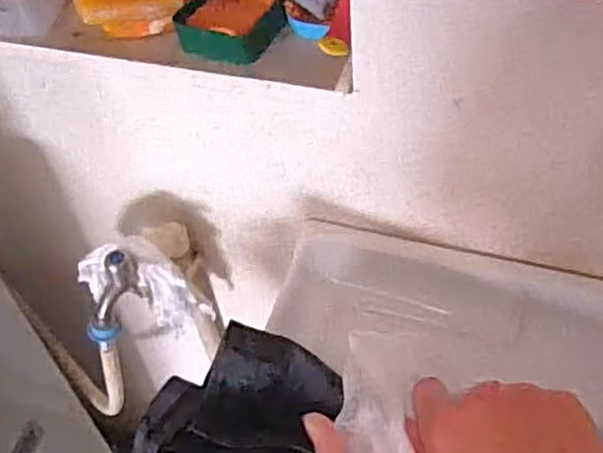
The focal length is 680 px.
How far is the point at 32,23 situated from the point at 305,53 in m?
0.25

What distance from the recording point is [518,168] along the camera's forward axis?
0.59 meters

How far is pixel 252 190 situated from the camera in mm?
707

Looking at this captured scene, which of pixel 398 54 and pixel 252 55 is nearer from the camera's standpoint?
pixel 398 54

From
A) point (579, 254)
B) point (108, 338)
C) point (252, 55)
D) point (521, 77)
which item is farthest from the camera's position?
point (108, 338)

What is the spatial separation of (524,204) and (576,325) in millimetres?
127

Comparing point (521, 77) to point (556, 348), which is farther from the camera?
point (556, 348)

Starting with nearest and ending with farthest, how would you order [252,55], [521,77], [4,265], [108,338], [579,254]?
[521,77] < [252,55] < [579,254] < [108,338] < [4,265]

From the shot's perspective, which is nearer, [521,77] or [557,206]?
[521,77]

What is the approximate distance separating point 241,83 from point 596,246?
35.4cm

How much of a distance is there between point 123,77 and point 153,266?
204 millimetres

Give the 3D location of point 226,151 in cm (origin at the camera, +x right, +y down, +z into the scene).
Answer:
(-7.3, -7.7, 66.7)

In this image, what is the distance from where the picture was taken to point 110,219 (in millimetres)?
804

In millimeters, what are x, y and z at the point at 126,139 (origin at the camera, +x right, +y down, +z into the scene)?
(-178, -92, 695)

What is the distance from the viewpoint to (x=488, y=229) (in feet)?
2.15

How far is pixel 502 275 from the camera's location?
671 millimetres

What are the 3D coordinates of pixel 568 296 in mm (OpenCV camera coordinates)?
(251, 62, 652)

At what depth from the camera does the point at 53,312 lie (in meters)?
0.92

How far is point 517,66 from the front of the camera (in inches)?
18.91

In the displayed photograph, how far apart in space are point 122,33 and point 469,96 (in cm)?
31.5

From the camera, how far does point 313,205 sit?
2.279ft

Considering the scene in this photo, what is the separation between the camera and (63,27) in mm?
619

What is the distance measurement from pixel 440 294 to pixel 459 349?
0.183 feet
